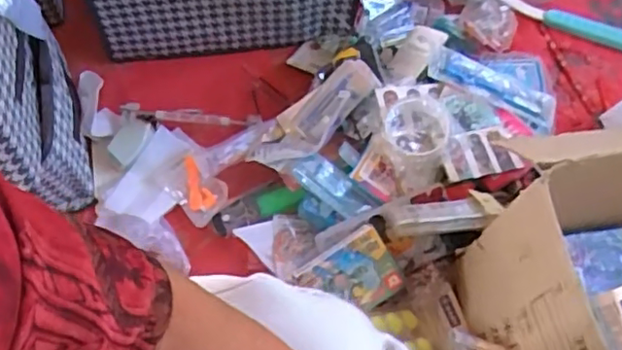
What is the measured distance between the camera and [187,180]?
84.5 cm

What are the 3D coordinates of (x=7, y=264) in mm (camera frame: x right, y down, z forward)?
(-107, 32, 205)

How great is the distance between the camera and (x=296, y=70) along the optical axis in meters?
0.970

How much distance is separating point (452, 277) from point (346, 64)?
31.7cm

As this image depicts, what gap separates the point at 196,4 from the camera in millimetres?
877

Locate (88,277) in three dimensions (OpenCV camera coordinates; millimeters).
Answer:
(-92, 42, 244)

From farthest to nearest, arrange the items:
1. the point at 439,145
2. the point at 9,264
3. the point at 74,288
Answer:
the point at 439,145 → the point at 74,288 → the point at 9,264

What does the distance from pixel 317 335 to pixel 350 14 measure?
69.7 centimetres

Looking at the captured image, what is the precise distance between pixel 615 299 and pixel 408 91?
1.302ft

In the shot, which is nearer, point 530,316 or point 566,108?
point 530,316

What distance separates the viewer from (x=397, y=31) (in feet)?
3.244

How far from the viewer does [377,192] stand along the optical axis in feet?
2.650

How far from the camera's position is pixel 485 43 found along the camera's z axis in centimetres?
93.8

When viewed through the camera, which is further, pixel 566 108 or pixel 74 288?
pixel 566 108

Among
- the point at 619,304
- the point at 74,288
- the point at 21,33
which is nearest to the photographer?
the point at 74,288

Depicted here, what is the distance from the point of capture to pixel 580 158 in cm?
62.0

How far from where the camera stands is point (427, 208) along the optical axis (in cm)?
78.0

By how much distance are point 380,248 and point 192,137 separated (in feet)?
1.146

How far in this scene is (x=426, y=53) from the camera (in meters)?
0.891

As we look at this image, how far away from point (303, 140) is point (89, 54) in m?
0.421

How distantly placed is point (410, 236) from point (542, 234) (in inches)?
7.57

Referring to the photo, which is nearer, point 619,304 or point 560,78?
point 619,304

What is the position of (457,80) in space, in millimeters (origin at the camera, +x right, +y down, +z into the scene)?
(202, -135, 881)
